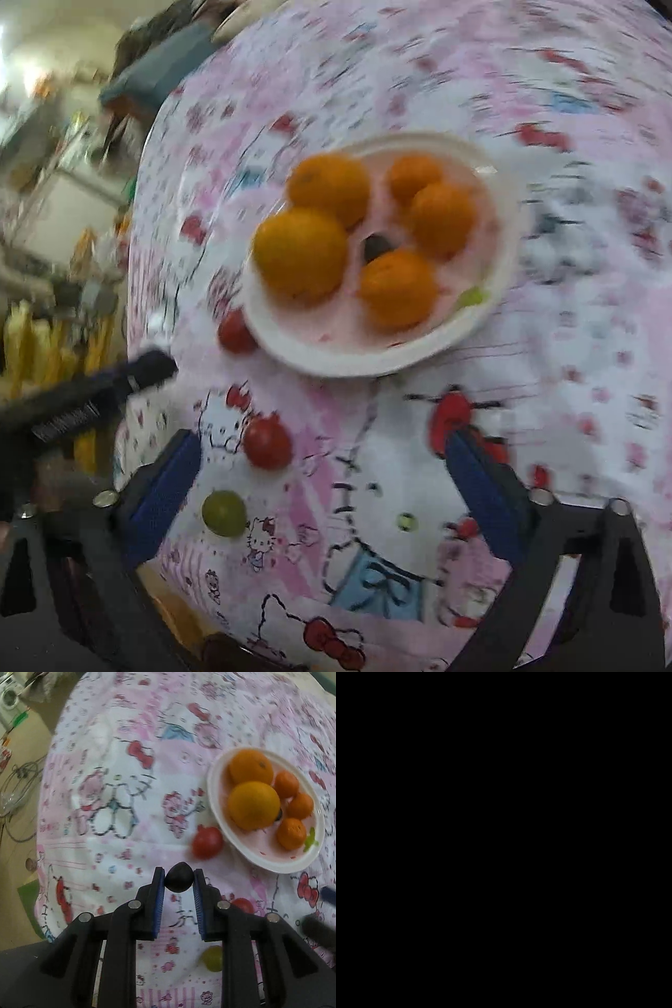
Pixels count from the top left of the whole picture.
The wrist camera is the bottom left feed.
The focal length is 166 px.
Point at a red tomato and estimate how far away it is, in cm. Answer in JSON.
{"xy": [207, 843], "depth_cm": 16.8}
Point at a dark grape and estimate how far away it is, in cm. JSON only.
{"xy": [179, 877], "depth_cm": 10.7}
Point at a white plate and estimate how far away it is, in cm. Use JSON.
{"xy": [271, 859], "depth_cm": 17.0}
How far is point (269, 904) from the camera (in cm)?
17.1
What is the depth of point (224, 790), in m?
0.203
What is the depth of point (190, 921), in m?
0.155
